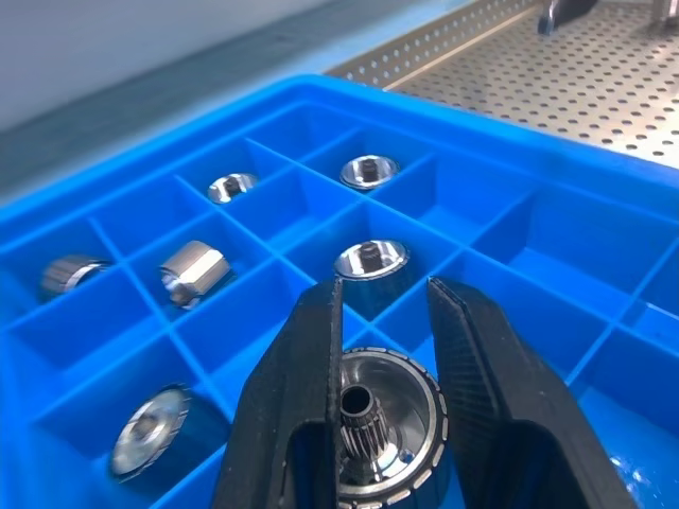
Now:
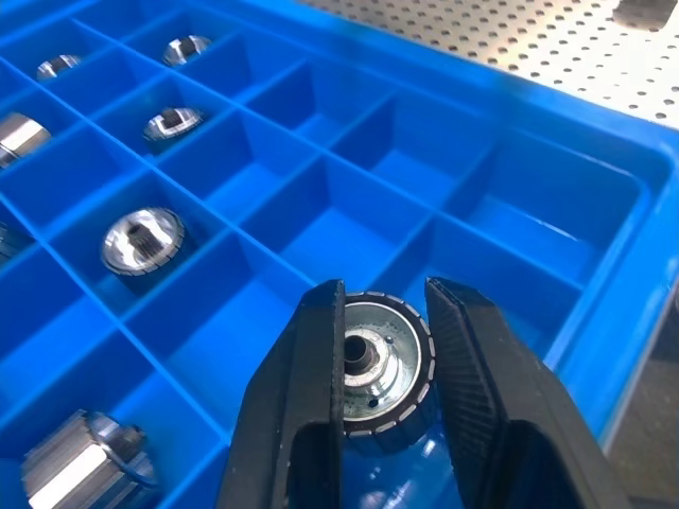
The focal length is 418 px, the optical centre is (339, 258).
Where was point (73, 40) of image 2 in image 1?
[244, 162]
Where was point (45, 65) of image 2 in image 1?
[218, 183]
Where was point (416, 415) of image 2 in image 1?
on the gripper
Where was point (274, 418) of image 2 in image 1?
on the gripper
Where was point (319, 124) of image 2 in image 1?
[537, 262]
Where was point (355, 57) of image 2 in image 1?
[618, 192]
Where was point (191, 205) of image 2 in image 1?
hidden
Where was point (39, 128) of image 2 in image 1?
[217, 259]
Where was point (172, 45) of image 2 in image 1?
[350, 163]
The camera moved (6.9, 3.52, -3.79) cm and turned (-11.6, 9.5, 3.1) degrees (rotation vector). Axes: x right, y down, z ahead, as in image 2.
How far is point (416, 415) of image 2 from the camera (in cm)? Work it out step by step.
Match in image 1: it moves with the camera, so can't triangulate
Depth ≈ 8.5 cm
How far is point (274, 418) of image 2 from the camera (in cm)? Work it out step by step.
Match in image 1: it moves with the camera, so can't triangulate
Depth ≈ 6.0 cm
